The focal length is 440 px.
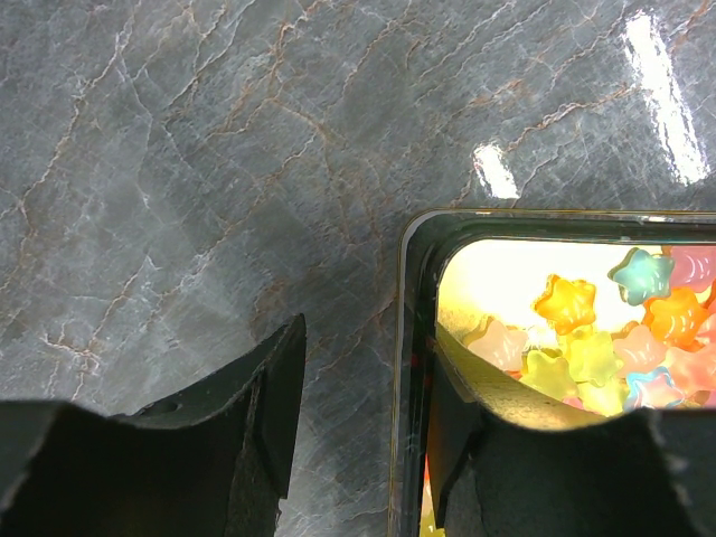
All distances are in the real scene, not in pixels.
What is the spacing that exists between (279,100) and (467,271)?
8.4 cm

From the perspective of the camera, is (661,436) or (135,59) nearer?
(661,436)

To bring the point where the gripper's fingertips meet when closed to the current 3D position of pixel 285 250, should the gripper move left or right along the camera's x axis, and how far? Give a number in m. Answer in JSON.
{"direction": "left", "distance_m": 0.026}

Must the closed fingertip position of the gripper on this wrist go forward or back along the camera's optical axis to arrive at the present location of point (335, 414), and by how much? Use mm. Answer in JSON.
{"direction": "forward", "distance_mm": 21}

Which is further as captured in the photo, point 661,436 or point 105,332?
point 105,332

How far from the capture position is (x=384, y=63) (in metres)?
0.143

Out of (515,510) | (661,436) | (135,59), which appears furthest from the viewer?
(135,59)

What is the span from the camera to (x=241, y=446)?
0.073 metres

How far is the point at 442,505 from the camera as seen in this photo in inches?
4.01

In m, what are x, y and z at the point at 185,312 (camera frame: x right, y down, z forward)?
(-0.065, 0.015, 0.157)

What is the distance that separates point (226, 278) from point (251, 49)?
76mm

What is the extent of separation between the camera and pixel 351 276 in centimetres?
15.8

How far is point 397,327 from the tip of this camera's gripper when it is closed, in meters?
0.021

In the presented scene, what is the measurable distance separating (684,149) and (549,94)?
0.179ft

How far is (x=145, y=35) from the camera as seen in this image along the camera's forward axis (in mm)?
136

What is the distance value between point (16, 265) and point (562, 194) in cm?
19.3

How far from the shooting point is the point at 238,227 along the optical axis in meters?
0.152

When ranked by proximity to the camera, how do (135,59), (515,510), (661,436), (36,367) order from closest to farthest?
(661,436)
(515,510)
(135,59)
(36,367)

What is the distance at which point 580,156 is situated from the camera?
15.4cm

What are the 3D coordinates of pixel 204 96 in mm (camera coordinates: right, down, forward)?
(-52, -56, 141)

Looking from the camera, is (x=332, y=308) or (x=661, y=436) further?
(x=332, y=308)

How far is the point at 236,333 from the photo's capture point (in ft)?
0.527

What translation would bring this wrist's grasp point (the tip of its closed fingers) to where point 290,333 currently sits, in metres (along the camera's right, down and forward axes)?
(-0.019, -0.001, -0.026)

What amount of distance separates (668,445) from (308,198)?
0.132 metres

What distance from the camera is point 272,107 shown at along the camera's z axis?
143mm

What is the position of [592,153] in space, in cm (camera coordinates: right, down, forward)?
(8.0, -4.1, 15.4)

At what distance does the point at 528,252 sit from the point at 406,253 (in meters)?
0.041
